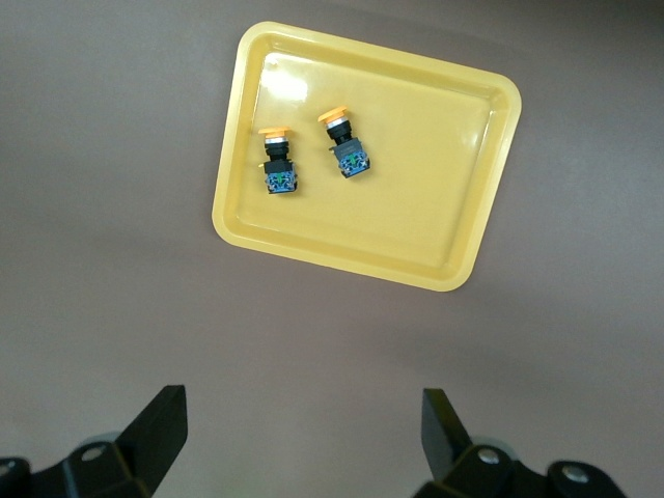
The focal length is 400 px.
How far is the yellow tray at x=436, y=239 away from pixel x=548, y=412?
30.5 centimeters
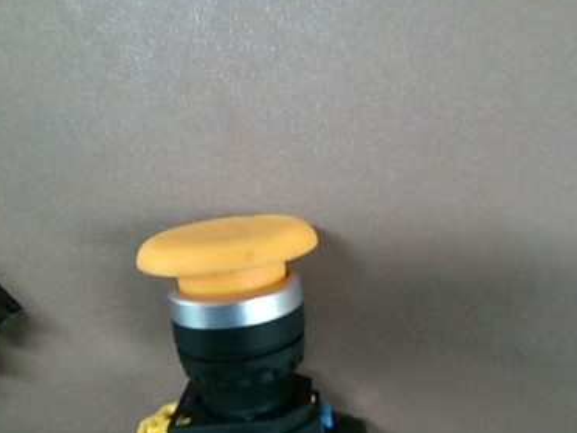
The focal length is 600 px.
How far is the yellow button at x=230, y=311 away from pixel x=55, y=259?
5.9 centimeters
